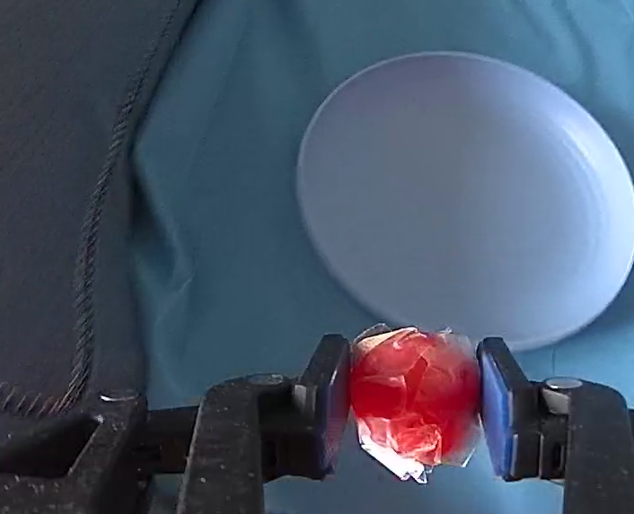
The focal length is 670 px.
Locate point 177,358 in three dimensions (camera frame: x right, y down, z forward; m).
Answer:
(-0.067, 0.049, 0.313)

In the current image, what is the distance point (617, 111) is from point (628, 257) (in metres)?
0.140

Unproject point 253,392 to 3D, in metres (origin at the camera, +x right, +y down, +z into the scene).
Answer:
(-0.010, 0.021, 0.102)

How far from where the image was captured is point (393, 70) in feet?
1.310

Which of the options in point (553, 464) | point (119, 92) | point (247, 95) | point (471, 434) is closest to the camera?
point (553, 464)

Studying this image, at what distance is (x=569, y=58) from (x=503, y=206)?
157mm

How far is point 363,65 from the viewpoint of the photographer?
16.84 inches

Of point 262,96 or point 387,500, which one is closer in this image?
point 387,500

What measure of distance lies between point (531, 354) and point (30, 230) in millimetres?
254

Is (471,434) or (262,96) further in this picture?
(262,96)

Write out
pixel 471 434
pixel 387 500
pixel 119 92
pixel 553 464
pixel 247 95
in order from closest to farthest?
pixel 553 464, pixel 471 434, pixel 387 500, pixel 119 92, pixel 247 95

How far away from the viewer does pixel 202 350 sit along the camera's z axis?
327 mm

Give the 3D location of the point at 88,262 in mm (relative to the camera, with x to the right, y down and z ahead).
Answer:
(-107, 4, 301)

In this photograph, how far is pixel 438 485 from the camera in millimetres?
311

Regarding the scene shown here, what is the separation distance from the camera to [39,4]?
0.269 meters

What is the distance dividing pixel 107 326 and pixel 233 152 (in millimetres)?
140

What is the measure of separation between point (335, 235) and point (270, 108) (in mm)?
105

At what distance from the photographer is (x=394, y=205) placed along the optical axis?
1.227ft

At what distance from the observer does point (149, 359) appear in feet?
0.997

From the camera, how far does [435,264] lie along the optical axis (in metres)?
0.359

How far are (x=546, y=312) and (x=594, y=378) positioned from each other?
4.6 centimetres

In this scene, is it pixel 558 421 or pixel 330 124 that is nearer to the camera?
pixel 558 421

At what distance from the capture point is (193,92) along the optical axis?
1.324 ft
